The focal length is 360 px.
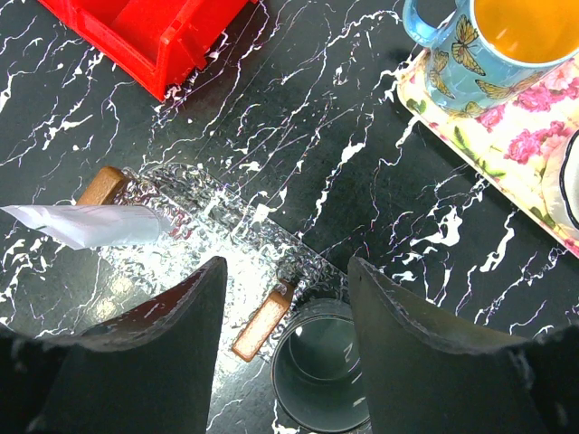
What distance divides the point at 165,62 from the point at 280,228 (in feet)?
0.603

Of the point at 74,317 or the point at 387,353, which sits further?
the point at 74,317

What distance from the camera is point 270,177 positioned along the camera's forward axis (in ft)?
1.190

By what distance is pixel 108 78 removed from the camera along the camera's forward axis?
0.374m

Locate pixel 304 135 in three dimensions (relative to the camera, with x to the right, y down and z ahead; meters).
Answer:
(0.012, -0.088, 0.363)

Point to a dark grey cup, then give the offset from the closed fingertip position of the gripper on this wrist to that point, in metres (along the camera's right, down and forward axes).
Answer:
(330, 367), offset (0.038, 0.122, 0.192)

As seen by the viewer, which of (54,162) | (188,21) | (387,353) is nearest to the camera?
(387,353)

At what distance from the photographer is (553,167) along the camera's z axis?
33.0 cm

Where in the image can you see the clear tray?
[217, 244]

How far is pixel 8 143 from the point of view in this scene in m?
0.376

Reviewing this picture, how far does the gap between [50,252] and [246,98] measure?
0.264 meters

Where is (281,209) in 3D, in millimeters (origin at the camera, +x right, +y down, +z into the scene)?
(-11, -12, 362)

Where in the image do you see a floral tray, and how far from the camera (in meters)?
[507,154], 0.348 meters

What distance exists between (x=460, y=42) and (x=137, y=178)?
0.913 ft

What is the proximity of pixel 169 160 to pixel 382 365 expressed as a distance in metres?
0.328

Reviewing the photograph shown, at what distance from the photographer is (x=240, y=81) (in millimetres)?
367

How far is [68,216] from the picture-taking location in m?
0.207

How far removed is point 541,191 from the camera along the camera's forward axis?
1.131 ft

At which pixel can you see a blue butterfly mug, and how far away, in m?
[461, 54], 0.266 m

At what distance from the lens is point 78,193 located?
1.219 ft

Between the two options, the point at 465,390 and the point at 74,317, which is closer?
the point at 465,390
